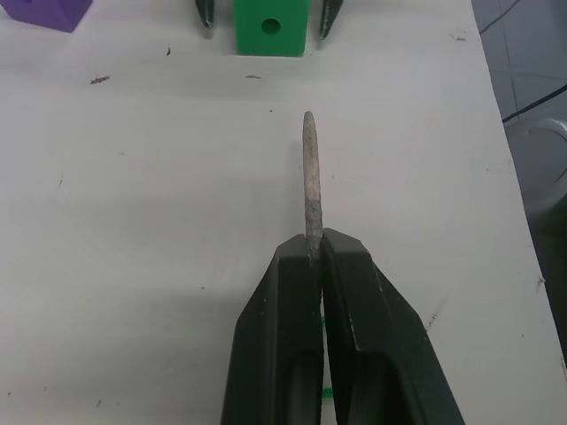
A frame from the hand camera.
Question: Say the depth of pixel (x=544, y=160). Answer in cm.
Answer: About 27.1 centimeters from the camera.

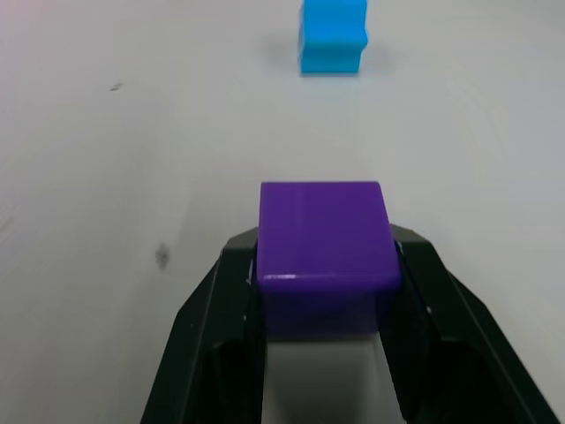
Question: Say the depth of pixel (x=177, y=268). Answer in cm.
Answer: About 10.0 centimeters from the camera.

